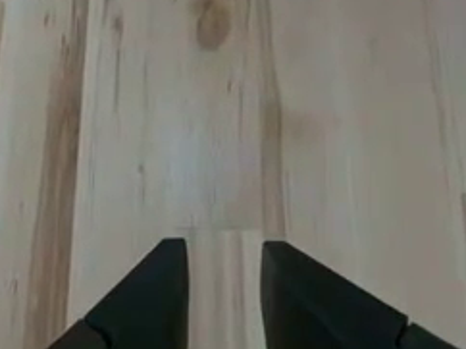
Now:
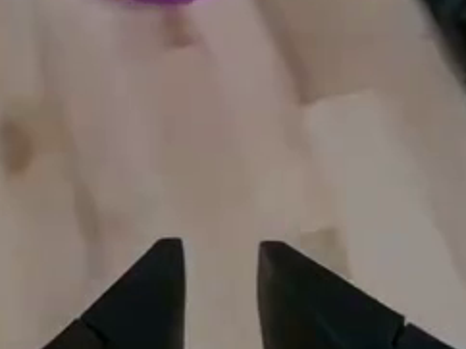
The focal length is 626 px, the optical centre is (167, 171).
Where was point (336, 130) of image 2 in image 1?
out of view
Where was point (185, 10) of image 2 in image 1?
out of view
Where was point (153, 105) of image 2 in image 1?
[362, 18]
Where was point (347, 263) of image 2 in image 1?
out of view
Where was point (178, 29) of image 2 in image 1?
out of view
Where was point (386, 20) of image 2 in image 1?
out of view
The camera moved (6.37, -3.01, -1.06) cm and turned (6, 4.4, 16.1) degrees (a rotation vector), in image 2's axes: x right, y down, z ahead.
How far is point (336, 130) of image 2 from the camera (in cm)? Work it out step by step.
Same point in image 1: out of view, so can't triangulate
Depth ~ 34.2 cm
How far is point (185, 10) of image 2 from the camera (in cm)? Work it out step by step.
Same point in image 1: out of view, so can't triangulate
Depth ~ 38.1 cm
